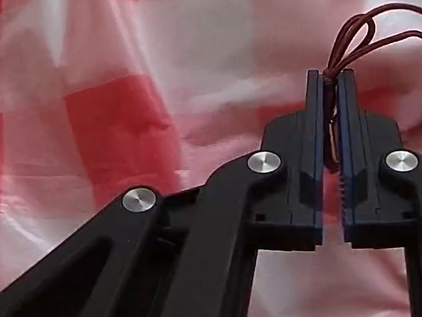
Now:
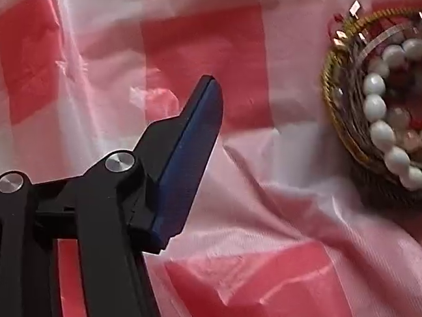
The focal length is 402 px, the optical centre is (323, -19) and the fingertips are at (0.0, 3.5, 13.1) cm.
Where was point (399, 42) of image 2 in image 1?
out of view
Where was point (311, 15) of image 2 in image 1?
out of view
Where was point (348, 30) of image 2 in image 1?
out of view
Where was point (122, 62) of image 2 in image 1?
[236, 150]
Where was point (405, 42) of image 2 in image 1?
out of view
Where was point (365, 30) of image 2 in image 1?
out of view
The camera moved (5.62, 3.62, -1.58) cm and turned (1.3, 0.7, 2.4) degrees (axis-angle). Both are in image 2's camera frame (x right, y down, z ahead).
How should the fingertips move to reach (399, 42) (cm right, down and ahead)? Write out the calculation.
Same point in image 1: out of view, so can't triangulate
Depth by eye ≈ 15.9 cm
Right of the camera = (x - centre x) * depth / focal length = (399 - 323) * 15.9 / 402 = 3.0 cm
Down from the camera = (y - centre y) * depth / focal length = (42 - (-19)) * 15.9 / 402 = 2.4 cm
Offset = (right, down, depth) - fingertips = (3.0, 2.4, 15.9) - (0.0, 3.5, 13.1) = (3.0, -1.1, 2.8) cm
If I closed now, would that point be between the fingertips? no
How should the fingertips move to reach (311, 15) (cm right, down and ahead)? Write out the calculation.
Same point in image 1: out of view, so can't triangulate
Depth by eye ≈ 17.4 cm
Right of the camera = (x - centre x) * depth / focal length = (311 - 323) * 17.4 / 402 = -0.5 cm
Down from the camera = (y - centre y) * depth / focal length = (15 - (-19)) * 17.4 / 402 = 1.5 cm
Offset = (right, down, depth) - fingertips = (-0.5, 1.5, 17.4) - (0.0, 3.5, 13.1) = (-0.5, -2.0, 4.3) cm
If I closed now, would that point be between the fingertips? no
